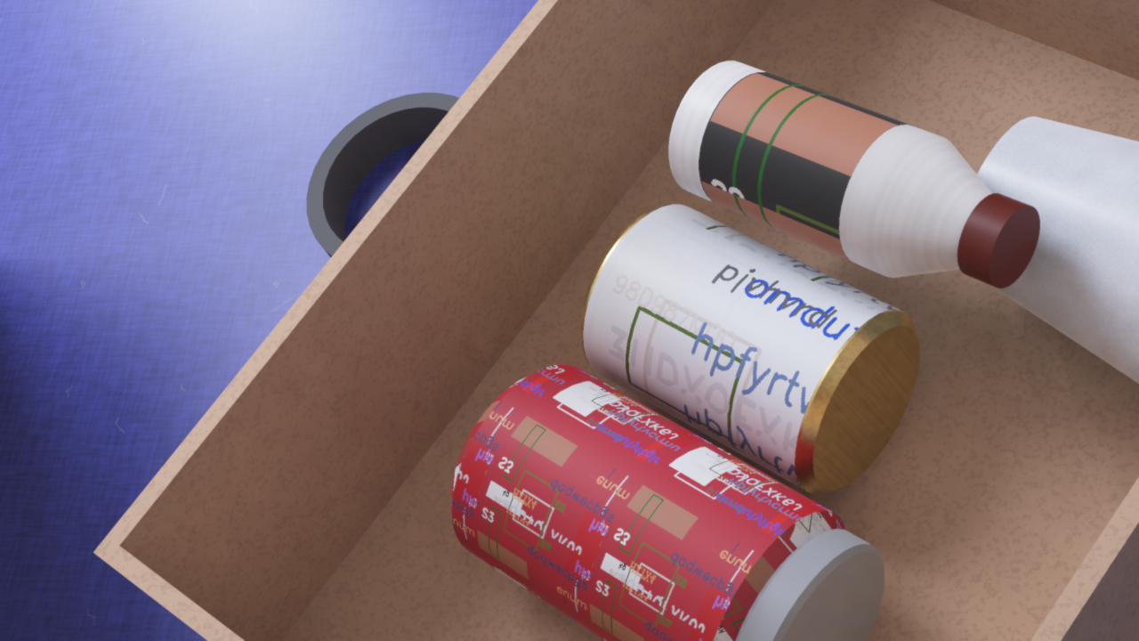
real distance the can at <750, 346> to the bottle at <844, 179> ... 0.068 m.
the bottle at <844, 179> camera depth ... 0.672 m.
the can at <750, 346>/the point at <89, 36> farther from lens ... The point at <89, 36>.
farthest of the point at <659, 479> and the point at <1063, 613> ... The point at <659, 479>.
depth excess of the point at <252, 315> over the point at <385, 368> ... 0.115 m.
